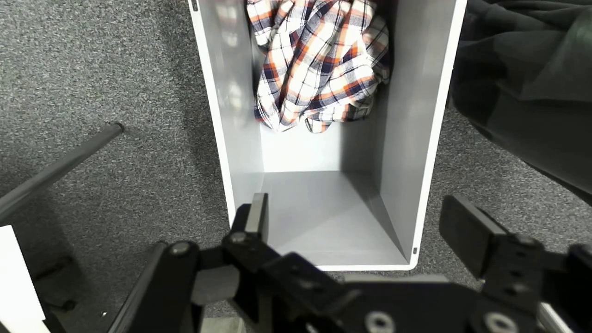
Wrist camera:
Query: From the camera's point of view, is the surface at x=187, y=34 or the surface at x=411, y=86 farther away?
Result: the surface at x=187, y=34
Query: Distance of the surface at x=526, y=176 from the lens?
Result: 55.5 inches
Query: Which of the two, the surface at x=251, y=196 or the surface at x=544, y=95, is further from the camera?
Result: the surface at x=251, y=196
